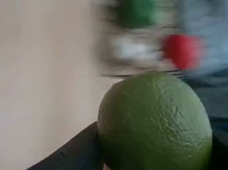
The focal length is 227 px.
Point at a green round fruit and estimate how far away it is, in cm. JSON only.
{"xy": [154, 138], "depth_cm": 7.6}
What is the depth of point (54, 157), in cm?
6.9
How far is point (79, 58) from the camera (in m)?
0.32
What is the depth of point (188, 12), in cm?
292.5
